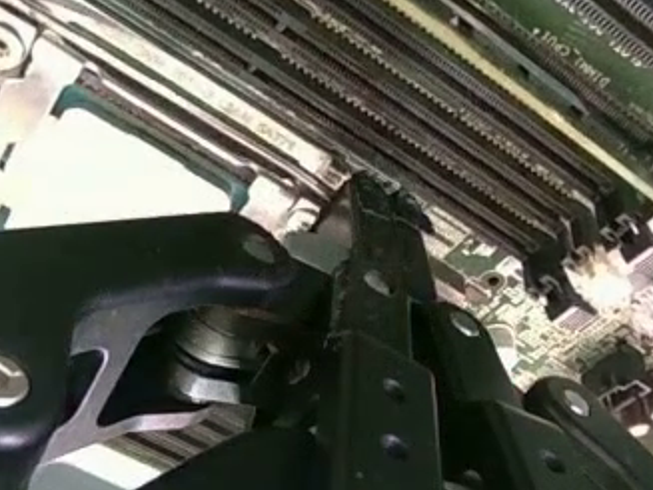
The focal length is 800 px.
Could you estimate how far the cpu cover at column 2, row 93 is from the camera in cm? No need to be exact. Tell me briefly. 15 cm from the camera.
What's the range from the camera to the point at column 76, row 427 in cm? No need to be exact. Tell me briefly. Around 9 cm.
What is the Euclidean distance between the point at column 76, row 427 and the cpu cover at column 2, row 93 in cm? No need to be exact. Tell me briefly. Approximately 9 cm.
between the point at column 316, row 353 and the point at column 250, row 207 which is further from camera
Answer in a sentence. My answer is the point at column 250, row 207.
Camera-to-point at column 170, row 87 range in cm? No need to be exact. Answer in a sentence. Its depth is about 16 cm.
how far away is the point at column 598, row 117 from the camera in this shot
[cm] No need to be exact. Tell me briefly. Looks like 15 cm.
